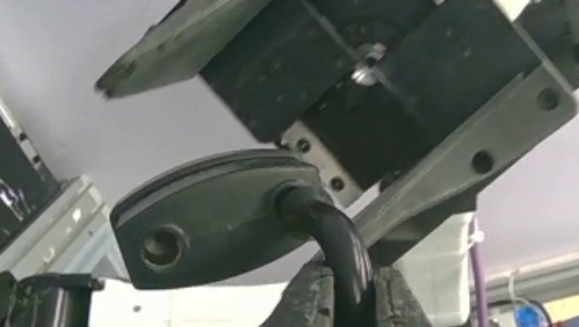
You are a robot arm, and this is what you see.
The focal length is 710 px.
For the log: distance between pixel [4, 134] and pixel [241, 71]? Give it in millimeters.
approximately 595 mm

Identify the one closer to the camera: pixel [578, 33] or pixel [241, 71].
pixel [241, 71]

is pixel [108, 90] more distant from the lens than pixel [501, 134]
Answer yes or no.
no

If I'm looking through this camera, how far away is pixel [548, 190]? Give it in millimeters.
approximately 774 mm

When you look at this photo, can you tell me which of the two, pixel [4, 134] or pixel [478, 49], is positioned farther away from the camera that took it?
pixel [4, 134]

